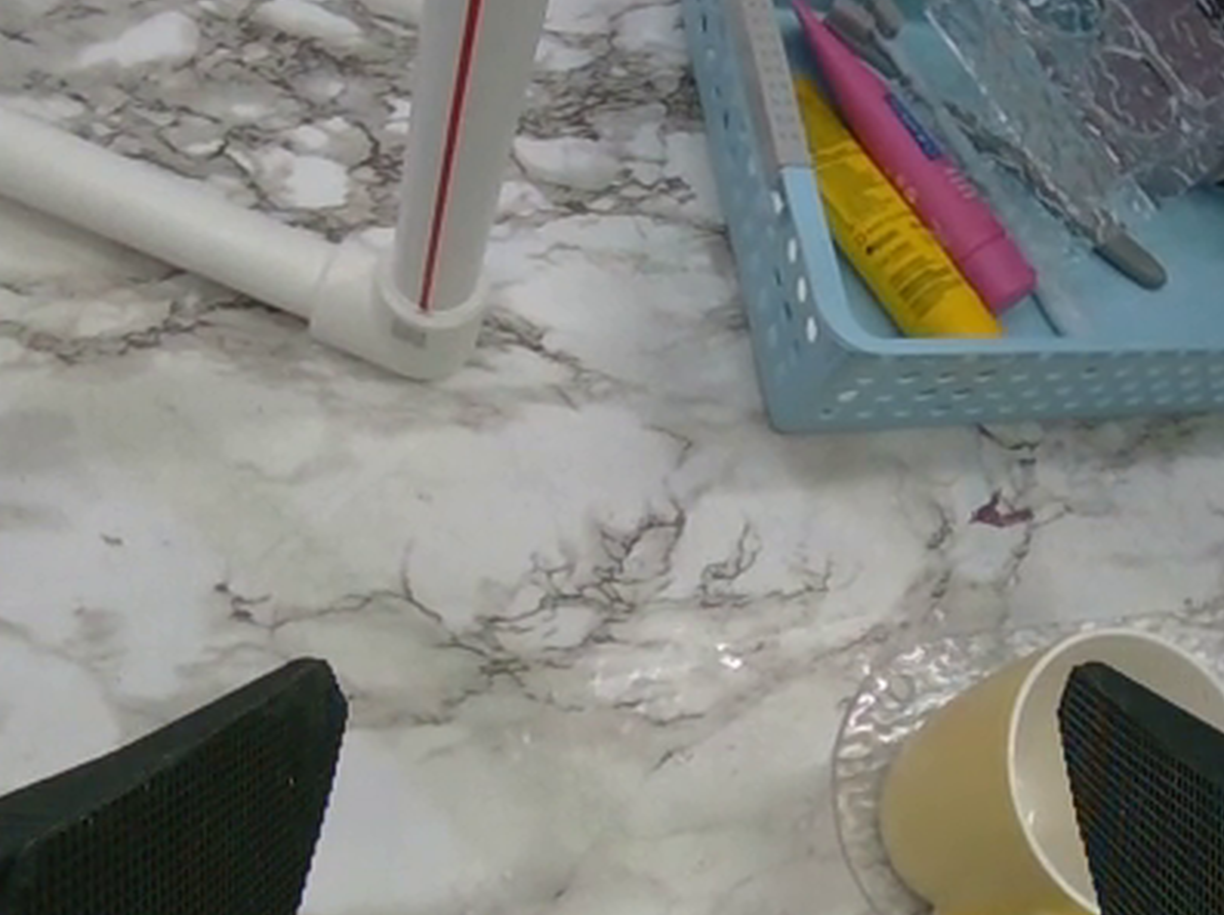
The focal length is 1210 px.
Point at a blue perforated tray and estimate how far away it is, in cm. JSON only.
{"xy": [1114, 371], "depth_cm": 42.9}
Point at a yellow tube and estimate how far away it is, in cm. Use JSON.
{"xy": [874, 241], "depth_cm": 45.2}
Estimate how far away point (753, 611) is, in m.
0.412
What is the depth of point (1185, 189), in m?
0.505
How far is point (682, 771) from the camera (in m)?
0.385
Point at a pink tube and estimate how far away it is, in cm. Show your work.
Position in the image: (929, 186)
Edge pixels: (800, 14), (1021, 299)
Apparent size = √((1021 - 800)² + (299 - 14)²) = 361 px
Real size ≈ 14.6 cm
Depth = focal length · real size / apparent size = 1210 · 14.6 / 361 = 48.9 cm
